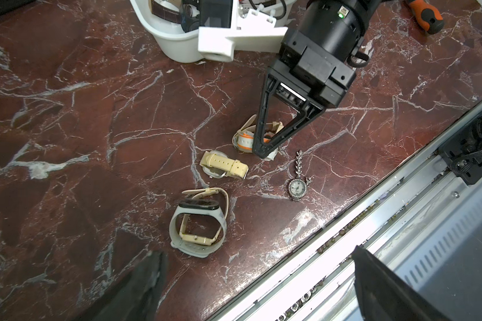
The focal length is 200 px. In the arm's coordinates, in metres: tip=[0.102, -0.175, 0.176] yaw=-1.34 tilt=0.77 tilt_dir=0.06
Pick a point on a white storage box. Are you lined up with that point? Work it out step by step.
White storage box: at (177, 43)
Spot straight below the gripper: (237, 227)
Gap right in the image ~ -0.089 m
Gap up in the image ~ 0.220 m
Image right, in the arm's axes = (cos(yaw), sin(yaw)) = (cos(-1.34), sin(-1.34)) = (0.229, -0.973)
Image up, in the arm's axes = (-sin(yaw), cos(yaw)) = (0.973, 0.229)
Move = gap right * image right + gap up * image up = -0.089 * (0.229, -0.973) + 0.220 * (0.973, 0.229) = (0.194, 0.137) m
New position = tip + move = (0.102, -0.175) + (0.194, 0.137) = (0.296, -0.038) m
Distance to move = sqrt(0.194**2 + 0.137**2) = 0.237 m
Lined up (within 0.02 m)? 0.237 >= 0.02, so no
